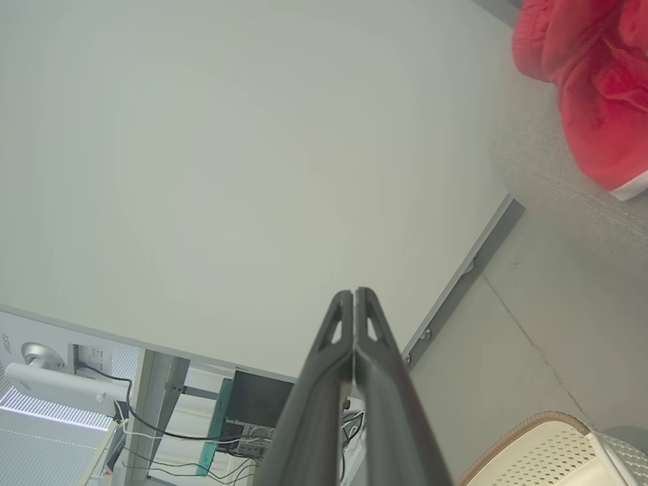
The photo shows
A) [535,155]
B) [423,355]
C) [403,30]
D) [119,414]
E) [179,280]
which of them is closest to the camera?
[535,155]

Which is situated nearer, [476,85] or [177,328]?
[476,85]

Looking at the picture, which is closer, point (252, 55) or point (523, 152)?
point (523, 152)

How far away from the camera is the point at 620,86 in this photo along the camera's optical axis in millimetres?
186

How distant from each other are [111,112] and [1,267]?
1.535ft

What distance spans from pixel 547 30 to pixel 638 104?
6.9 cm

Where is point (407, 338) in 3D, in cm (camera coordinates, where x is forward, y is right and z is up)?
(90.6, 23.7, -27.2)

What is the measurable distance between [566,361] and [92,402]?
4.787ft

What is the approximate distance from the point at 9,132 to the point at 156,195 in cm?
27.1

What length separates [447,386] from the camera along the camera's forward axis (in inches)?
31.60

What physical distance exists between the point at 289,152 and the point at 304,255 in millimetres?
234

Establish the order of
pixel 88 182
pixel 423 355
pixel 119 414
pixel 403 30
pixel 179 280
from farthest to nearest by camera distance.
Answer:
pixel 119 414 → pixel 423 355 → pixel 179 280 → pixel 88 182 → pixel 403 30

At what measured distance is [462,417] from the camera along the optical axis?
0.712 m

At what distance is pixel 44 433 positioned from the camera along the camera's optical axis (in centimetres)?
237.4

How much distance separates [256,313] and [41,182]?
1.697 feet

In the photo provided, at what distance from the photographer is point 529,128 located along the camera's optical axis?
30.4 centimetres

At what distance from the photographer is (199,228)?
2.473ft

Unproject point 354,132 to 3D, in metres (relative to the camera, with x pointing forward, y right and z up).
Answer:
(0.676, 0.061, 0.219)

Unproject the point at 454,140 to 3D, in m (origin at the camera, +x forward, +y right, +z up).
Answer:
(0.684, 0.272, 0.214)

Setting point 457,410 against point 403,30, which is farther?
point 457,410

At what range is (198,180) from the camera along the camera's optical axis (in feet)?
2.332

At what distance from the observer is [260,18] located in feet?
1.959

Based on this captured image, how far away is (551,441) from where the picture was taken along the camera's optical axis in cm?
40.0
